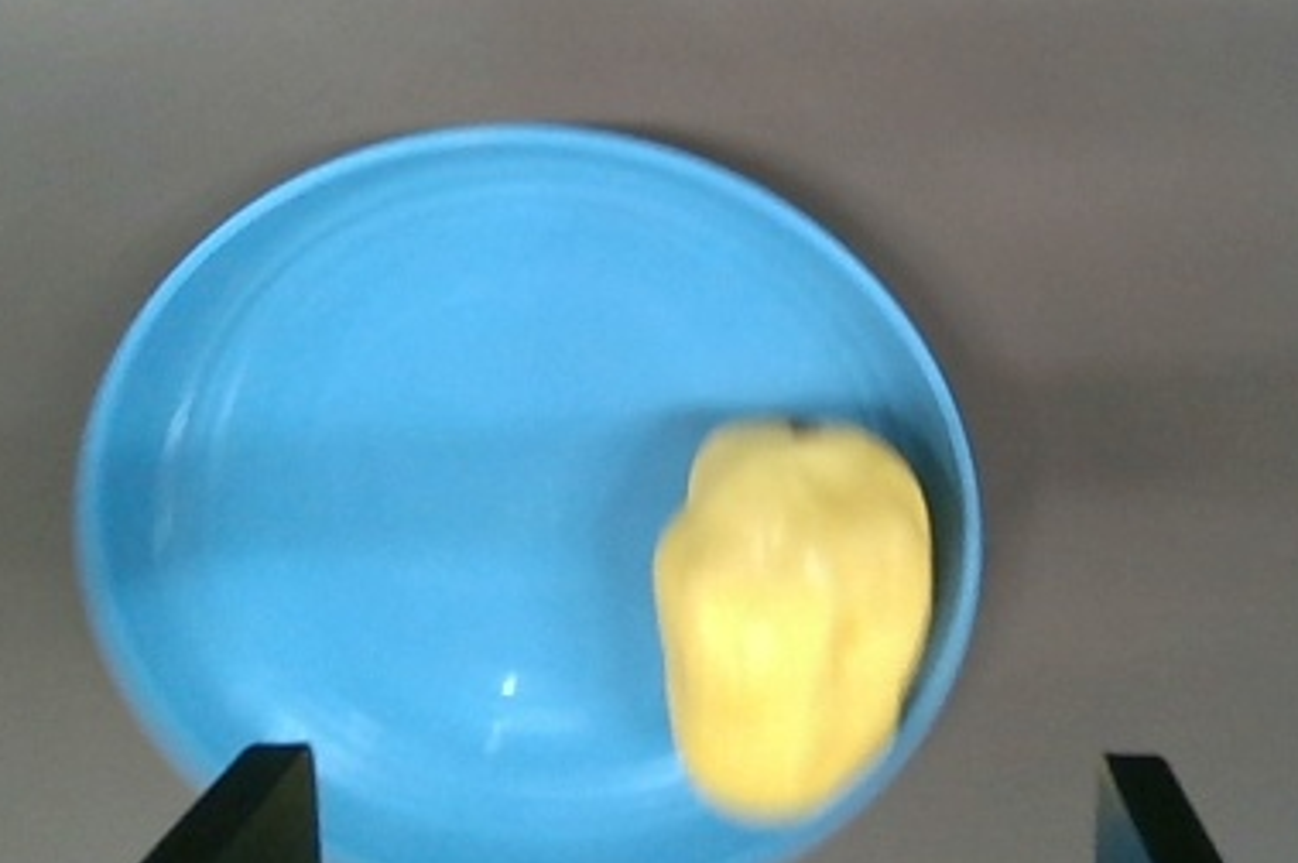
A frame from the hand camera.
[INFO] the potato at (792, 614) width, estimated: 6.0 centimetres.
